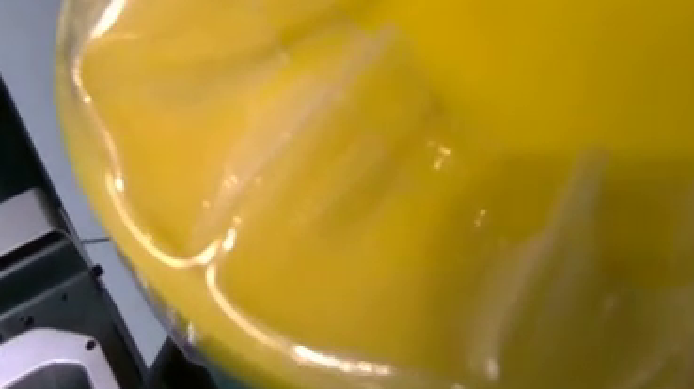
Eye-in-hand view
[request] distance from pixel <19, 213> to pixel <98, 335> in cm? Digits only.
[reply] 12.6
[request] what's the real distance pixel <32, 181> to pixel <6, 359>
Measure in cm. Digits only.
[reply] 15.3
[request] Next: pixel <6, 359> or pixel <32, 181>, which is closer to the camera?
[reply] pixel <6, 359>
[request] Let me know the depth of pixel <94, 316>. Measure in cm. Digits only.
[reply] 47.1
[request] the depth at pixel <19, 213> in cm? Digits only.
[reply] 49.5
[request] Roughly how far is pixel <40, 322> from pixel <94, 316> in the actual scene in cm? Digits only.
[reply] 4.2
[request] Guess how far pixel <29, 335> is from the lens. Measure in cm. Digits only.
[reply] 45.5
